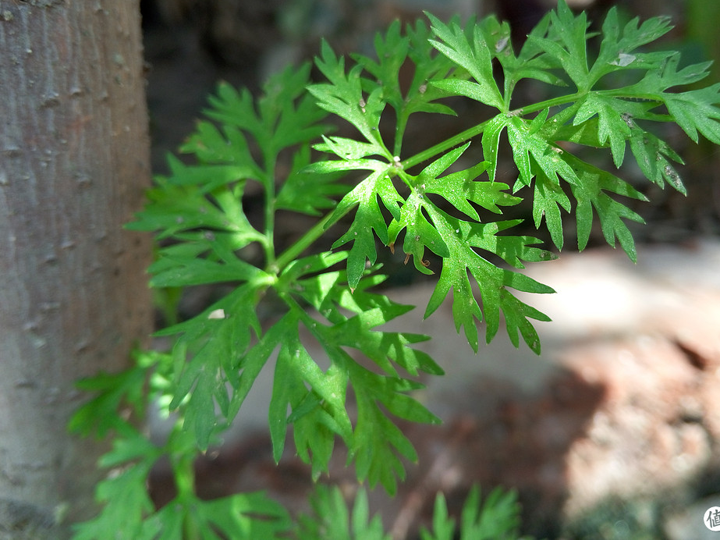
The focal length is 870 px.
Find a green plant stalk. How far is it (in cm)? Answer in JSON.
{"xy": [408, 163], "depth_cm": 15.0}
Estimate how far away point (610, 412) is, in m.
0.283
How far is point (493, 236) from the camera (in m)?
0.145
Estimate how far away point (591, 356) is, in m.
0.287
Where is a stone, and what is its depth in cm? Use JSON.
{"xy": [596, 388], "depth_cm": 27.9}
